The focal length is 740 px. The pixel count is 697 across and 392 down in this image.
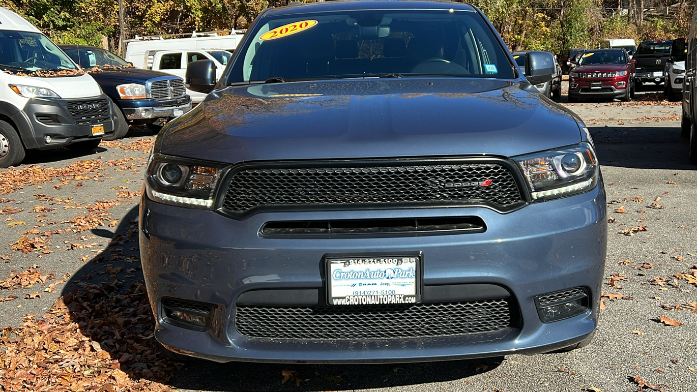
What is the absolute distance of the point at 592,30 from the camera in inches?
1717

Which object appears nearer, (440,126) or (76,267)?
(440,126)

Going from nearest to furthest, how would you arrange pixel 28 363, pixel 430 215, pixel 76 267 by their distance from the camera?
pixel 430 215 → pixel 28 363 → pixel 76 267

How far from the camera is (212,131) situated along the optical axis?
3060mm

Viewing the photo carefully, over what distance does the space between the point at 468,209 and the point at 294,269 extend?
2.22 ft

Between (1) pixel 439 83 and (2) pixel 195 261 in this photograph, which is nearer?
(2) pixel 195 261

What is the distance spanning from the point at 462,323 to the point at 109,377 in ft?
5.51

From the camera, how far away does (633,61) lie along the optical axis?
2439cm

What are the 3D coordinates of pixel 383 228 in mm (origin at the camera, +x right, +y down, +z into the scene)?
(130, 120, 2740)

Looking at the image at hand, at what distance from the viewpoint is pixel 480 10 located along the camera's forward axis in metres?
5.09

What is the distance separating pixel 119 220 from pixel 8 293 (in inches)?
86.6

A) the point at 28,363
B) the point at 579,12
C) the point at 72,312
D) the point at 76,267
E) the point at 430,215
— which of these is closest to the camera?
the point at 430,215

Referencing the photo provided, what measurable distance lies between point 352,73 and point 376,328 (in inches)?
71.1

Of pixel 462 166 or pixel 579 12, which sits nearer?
pixel 462 166

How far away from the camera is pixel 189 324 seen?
2.96 meters

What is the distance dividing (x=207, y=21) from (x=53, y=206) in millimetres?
33985

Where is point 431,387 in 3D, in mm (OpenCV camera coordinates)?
(369, 852, 3271)

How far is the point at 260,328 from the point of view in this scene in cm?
288

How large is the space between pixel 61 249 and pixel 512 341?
4404 mm

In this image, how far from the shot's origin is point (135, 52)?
74.3 feet

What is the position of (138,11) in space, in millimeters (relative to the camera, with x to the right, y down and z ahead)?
(-11048, -9679, 38916)

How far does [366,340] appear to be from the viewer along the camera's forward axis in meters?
2.84

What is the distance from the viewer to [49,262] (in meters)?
5.64
